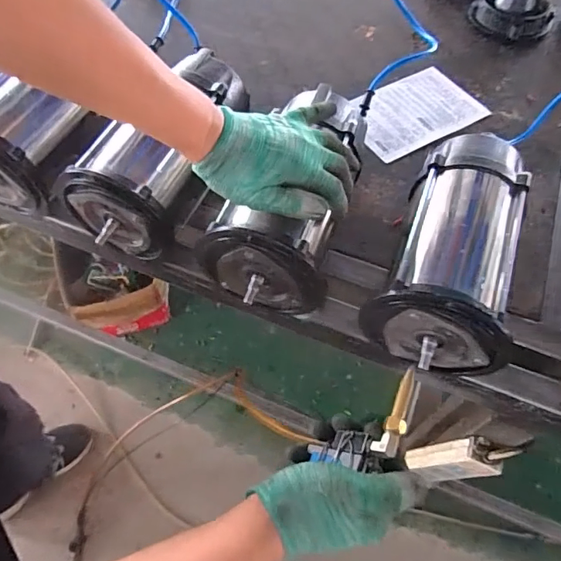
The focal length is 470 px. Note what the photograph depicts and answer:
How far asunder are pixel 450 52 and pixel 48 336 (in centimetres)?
125.7

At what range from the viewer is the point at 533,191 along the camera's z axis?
2.128 feet

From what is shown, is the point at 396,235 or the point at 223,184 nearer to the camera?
the point at 223,184

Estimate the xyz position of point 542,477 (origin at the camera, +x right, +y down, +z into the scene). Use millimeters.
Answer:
(698, 525, 1249)

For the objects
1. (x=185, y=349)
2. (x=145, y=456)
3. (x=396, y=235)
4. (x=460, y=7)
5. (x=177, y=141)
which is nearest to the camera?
(x=177, y=141)

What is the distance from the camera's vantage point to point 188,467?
124.5cm

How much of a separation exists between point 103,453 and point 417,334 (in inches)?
40.80

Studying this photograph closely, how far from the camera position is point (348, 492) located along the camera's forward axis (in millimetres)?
339

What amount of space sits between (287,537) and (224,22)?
83.5 cm

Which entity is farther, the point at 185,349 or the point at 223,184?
the point at 185,349

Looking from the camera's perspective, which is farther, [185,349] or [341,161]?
[185,349]

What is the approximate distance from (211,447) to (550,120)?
104.1 centimetres

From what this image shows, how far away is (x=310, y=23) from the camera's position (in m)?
0.871

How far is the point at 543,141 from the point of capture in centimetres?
69.9

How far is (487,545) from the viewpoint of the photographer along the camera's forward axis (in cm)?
113.1

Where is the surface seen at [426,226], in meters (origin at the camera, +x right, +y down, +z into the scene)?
(0.164, -0.060, 0.527)

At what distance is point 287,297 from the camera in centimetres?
50.6

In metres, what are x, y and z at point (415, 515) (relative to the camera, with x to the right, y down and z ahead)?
(0.334, 0.581, 1.162)

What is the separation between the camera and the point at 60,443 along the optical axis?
3.978ft

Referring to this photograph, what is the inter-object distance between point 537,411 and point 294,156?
0.374m

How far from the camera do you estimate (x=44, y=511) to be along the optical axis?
45.14 inches

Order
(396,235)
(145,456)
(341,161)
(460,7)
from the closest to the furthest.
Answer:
1. (341,161)
2. (396,235)
3. (460,7)
4. (145,456)

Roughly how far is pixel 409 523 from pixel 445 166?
0.965 m
